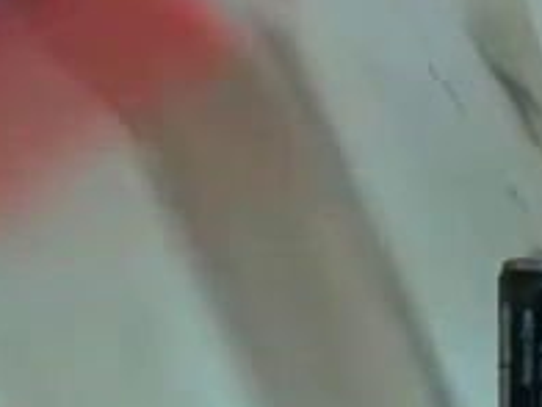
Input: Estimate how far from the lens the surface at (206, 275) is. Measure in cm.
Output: 20.5 cm
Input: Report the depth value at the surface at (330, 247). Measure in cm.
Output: 19.9 cm
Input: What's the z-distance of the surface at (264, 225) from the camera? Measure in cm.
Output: 20.2 cm
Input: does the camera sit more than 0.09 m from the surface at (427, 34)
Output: Yep
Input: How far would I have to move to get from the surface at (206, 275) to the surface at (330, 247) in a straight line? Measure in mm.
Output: 28 mm
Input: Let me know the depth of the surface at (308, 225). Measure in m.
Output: 0.200 m
